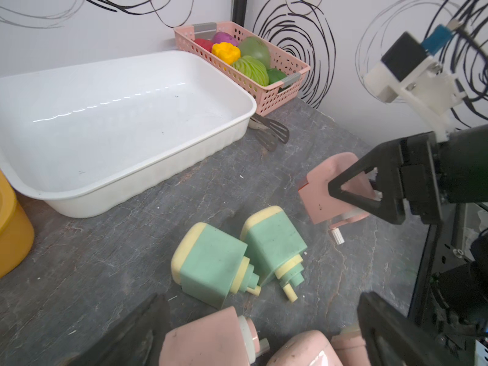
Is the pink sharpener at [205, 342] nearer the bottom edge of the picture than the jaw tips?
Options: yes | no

yes

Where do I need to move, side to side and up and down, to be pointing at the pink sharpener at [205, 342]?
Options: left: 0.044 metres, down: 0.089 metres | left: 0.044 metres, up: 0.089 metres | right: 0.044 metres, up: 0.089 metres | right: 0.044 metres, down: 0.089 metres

left: 0.044 metres, down: 0.089 metres

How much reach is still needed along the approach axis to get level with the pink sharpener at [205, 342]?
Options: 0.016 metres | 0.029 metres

0.029 metres

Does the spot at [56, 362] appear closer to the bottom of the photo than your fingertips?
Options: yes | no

yes

